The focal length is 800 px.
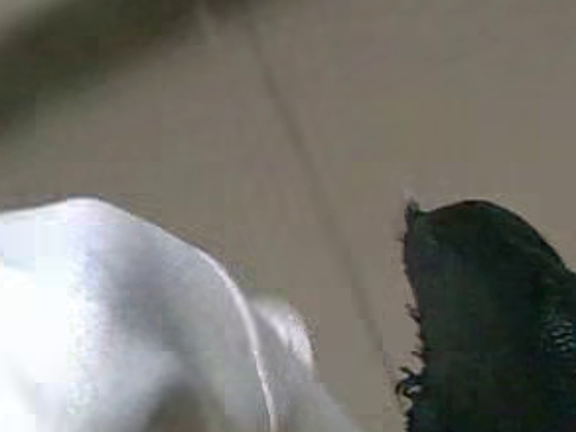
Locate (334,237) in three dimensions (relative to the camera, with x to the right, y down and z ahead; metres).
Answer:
(0.049, 0.023, 0.870)

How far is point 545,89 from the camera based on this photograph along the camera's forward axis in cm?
87.9

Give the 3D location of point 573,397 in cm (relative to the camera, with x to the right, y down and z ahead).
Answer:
(2.3, 1.5, 6.6)

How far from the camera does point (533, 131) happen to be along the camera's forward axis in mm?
864

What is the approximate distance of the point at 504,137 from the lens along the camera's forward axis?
869 mm

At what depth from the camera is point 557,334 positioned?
7.1 cm

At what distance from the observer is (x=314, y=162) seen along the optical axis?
3.004 feet

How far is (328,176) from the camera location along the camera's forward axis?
2.963ft

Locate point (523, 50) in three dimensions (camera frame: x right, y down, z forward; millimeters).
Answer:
(261, -185, 902)

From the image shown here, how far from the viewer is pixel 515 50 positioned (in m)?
0.904

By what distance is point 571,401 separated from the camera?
6.6cm

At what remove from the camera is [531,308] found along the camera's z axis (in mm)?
75
